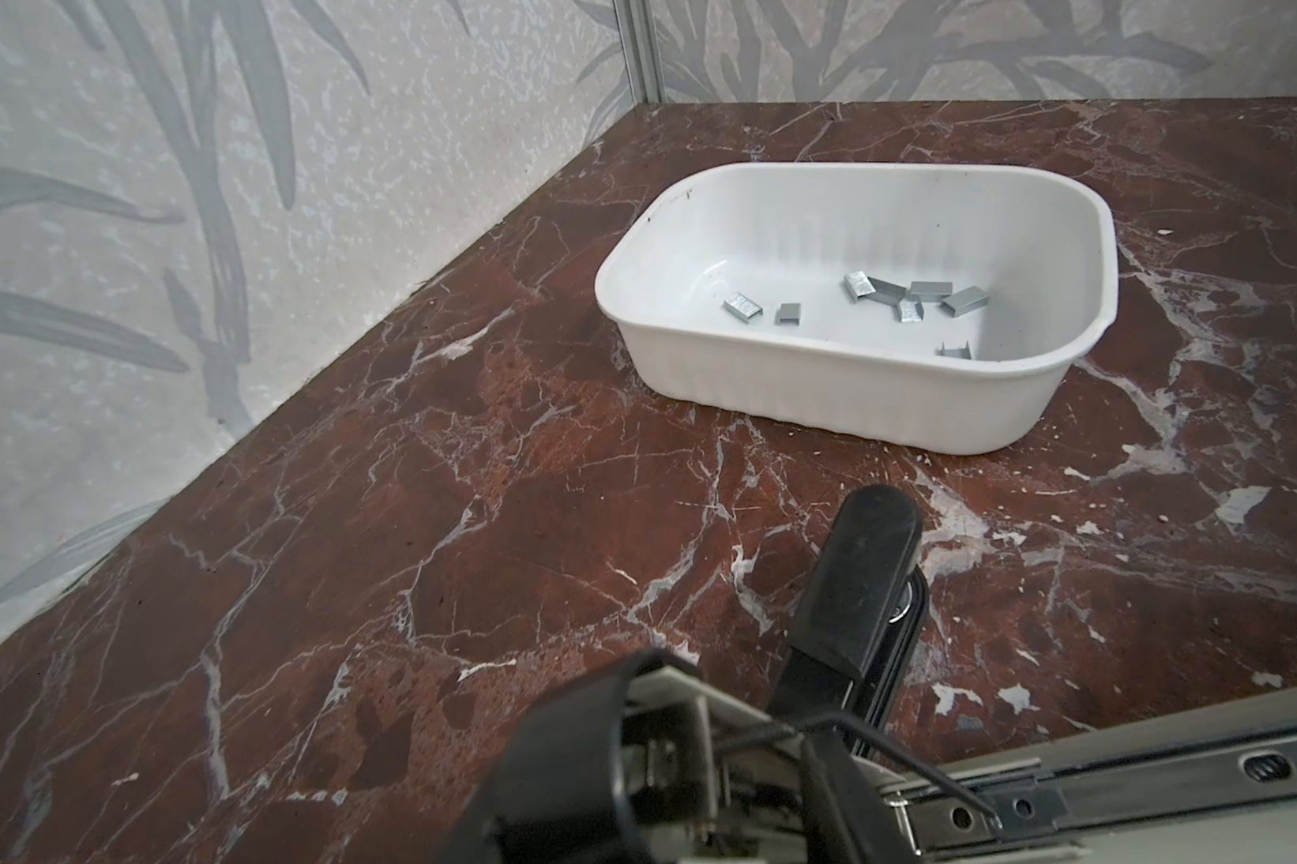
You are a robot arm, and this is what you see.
narrower than 10 cm, the white ribbed plastic tray?
Options: Yes | No
=> No
Distance between the white ribbed plastic tray at (x=821, y=392) and the staples at (x=930, y=289) please
Options: 46.2 cm | 30.5 cm | 13.3 cm | 20.2 cm
=> 13.3 cm
How far does the camera sit from the staples?
Options: 48.3 cm | 33.0 cm
=> 33.0 cm
In terms of depth, which comes first from the camera: the white ribbed plastic tray or the red-brown marble tabletop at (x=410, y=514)?
Options: the white ribbed plastic tray | the red-brown marble tabletop
=> the white ribbed plastic tray
